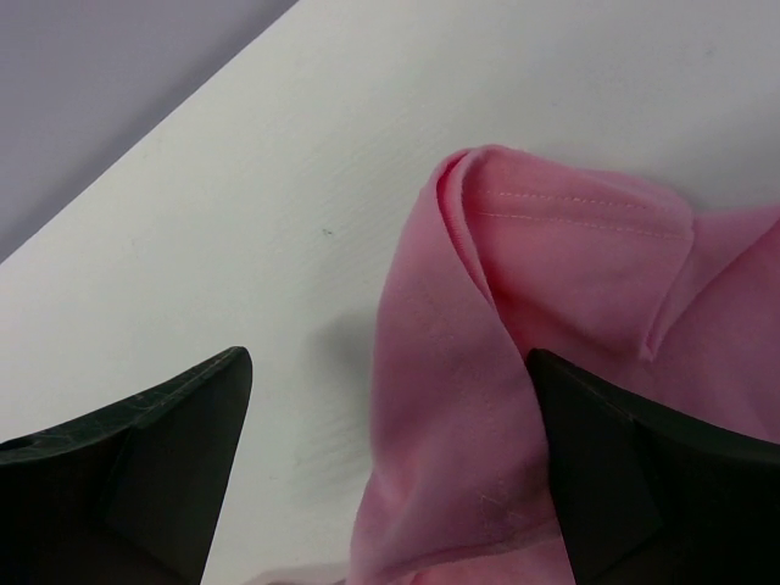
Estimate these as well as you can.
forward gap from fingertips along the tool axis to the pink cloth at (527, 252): 1.7cm
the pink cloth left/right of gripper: right
